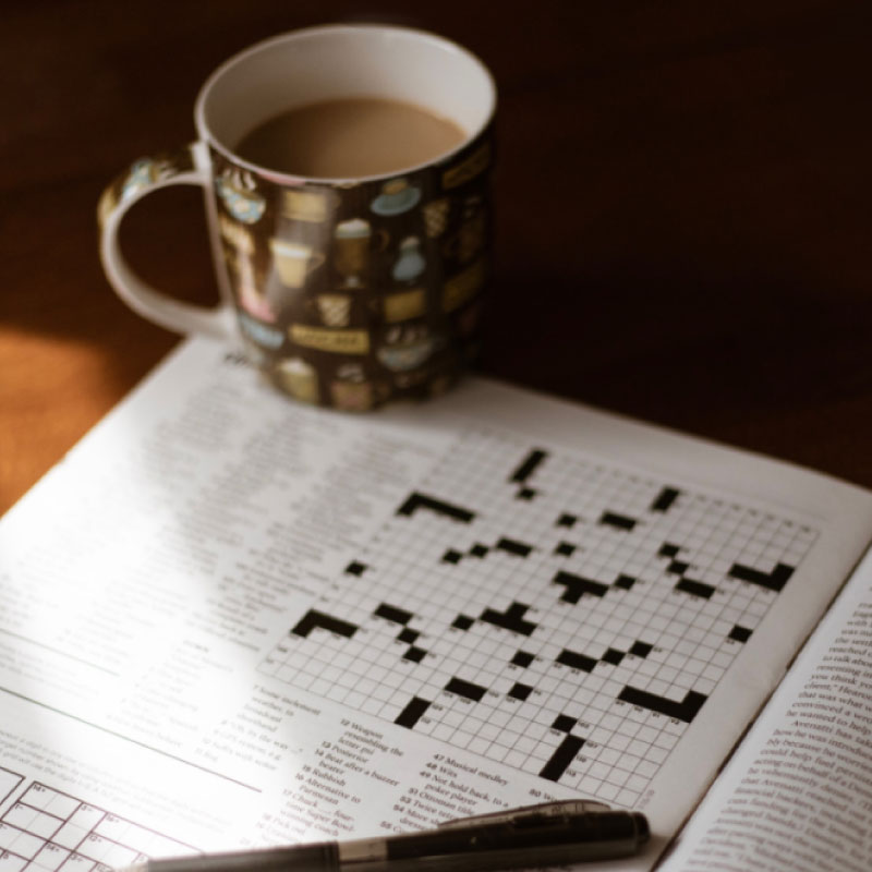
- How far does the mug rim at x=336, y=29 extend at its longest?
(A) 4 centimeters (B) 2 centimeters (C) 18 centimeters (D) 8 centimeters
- (D)
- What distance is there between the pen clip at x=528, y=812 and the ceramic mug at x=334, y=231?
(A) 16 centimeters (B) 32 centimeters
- (A)
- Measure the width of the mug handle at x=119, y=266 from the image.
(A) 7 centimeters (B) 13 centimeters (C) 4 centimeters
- (C)
